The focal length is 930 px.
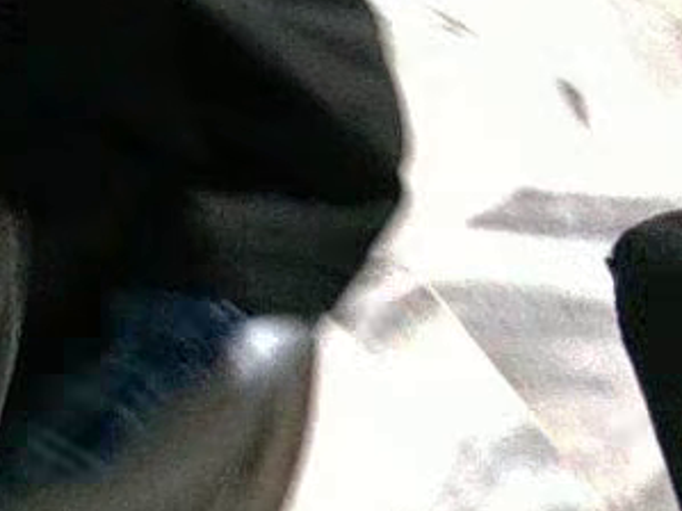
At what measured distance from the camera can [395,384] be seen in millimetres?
943

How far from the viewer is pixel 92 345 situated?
19.8cm

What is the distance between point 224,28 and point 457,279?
825 mm

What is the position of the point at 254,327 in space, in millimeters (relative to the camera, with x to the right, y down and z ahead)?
(-21, 17, 221)

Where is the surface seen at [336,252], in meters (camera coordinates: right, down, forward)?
(-0.002, -0.001, 0.238)

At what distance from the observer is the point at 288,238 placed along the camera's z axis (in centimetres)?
23.4

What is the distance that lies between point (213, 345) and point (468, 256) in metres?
0.878

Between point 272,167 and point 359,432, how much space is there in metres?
0.688

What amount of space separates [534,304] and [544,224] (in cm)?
12.8

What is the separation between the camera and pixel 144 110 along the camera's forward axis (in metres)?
0.226

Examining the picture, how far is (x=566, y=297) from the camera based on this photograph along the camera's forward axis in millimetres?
1053

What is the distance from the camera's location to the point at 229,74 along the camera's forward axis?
0.785 ft

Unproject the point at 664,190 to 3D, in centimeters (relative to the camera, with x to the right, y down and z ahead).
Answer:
(40.1, -8.2, 120.0)

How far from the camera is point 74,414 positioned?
0.192 meters

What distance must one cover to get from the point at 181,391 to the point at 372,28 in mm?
155

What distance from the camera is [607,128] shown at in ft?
4.168

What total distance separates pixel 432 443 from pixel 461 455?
1.16 inches

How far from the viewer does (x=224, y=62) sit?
0.239m
